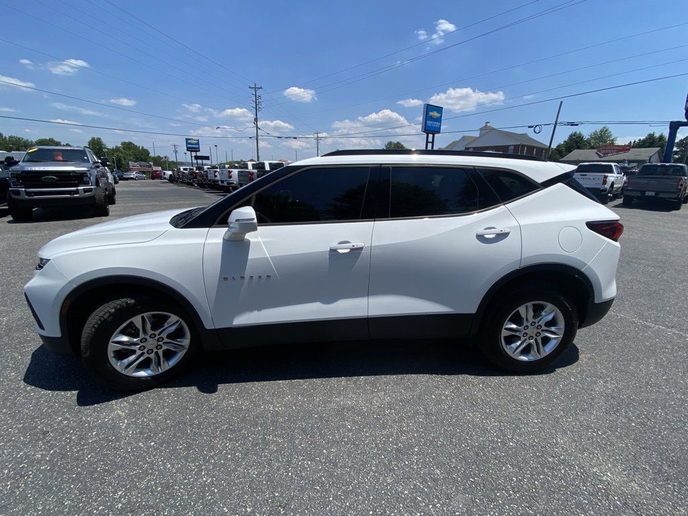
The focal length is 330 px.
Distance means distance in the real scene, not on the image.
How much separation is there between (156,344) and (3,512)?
42.4 inches

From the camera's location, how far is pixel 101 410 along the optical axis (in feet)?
7.62

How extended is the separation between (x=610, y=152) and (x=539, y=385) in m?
87.4

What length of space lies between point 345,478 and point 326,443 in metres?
0.27

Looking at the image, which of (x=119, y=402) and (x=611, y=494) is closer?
(x=611, y=494)

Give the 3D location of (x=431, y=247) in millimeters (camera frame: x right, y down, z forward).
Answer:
(652, -78, 2506)

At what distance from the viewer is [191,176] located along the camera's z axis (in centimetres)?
3381

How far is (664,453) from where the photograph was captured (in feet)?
6.59

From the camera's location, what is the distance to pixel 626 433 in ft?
7.11

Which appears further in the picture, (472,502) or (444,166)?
(444,166)

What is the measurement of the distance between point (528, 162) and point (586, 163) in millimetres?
19311

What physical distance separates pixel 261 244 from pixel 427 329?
146 cm

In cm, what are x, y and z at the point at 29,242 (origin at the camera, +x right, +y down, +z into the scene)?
(-647, -33, 689)

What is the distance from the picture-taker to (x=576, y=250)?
2.65 m

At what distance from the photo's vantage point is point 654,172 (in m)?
15.1

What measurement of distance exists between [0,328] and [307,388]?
129 inches

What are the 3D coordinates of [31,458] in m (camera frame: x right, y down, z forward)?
(-1.80, 1.16, 1.93)

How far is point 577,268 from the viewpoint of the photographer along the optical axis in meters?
2.68

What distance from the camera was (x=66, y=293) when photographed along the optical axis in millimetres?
2287

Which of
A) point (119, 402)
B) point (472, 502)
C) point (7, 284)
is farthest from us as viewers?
point (7, 284)

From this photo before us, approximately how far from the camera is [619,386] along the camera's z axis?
104 inches

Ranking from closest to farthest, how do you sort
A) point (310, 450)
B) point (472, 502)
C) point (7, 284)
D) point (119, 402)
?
1. point (472, 502)
2. point (310, 450)
3. point (119, 402)
4. point (7, 284)

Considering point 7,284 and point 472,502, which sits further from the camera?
point 7,284
